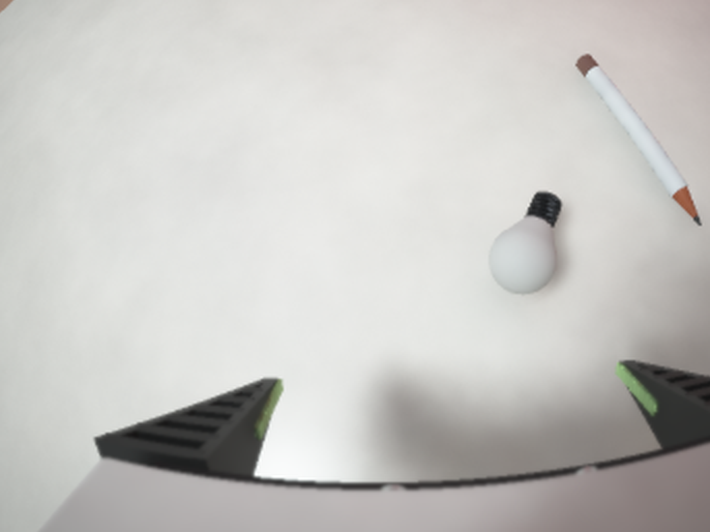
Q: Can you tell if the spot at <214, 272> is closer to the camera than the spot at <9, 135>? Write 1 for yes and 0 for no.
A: 1
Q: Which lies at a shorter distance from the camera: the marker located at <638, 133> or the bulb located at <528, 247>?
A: the bulb
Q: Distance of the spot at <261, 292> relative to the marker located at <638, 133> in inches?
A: 8.0 inches
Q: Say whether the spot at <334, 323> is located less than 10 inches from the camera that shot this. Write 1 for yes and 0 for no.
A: 1
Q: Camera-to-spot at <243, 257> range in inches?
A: 8.7 inches
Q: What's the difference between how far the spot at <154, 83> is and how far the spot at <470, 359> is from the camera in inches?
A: 4.1 inches
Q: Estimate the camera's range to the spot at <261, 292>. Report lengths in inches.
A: 8.4 inches
